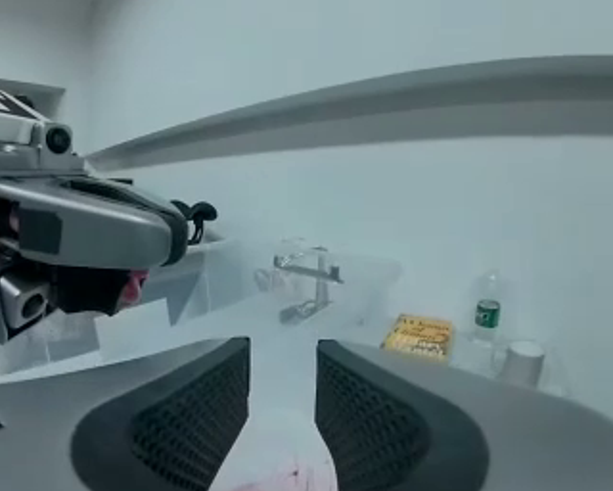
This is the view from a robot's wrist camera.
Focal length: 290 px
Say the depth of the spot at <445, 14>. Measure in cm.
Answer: 57.1 centimetres
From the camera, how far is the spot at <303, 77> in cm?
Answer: 82.8 centimetres
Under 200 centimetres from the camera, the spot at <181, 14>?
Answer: Yep
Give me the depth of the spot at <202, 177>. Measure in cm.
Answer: 140.3 centimetres
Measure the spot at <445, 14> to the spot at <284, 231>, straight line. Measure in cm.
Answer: 91.0 centimetres
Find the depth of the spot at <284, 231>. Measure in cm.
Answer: 115.5 centimetres
